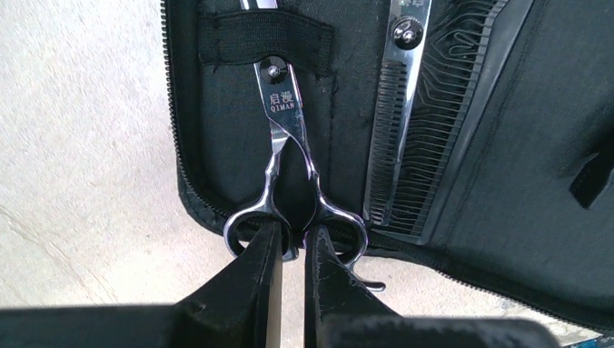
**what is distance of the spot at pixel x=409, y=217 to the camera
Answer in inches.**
around 5.5 inches

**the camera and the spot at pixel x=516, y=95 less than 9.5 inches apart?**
yes

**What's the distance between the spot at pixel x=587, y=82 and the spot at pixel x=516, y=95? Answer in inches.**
around 0.8 inches

